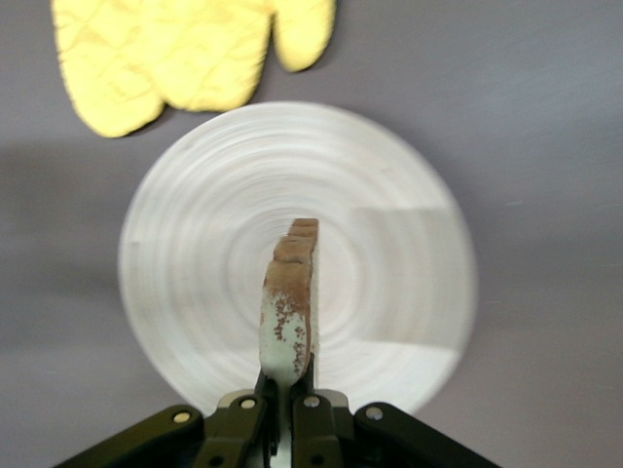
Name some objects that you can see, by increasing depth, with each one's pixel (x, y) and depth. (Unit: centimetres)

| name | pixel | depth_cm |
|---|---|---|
| yellow oven mitt | [120, 60] | 32.1 |
| round white plate | [201, 232] | 33.8 |

